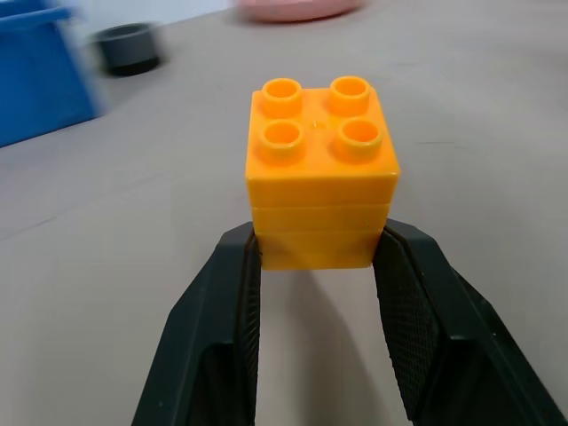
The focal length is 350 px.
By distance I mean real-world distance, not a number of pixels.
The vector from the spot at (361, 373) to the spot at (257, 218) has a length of 2 inches.
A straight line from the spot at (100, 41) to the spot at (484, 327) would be 15 inches long.
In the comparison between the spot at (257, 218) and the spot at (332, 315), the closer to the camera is the spot at (257, 218).
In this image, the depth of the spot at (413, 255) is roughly 3 inches.
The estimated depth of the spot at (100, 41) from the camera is 12 inches.
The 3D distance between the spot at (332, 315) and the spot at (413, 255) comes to 2 inches.
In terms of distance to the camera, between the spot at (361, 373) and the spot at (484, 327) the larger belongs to the spot at (361, 373).
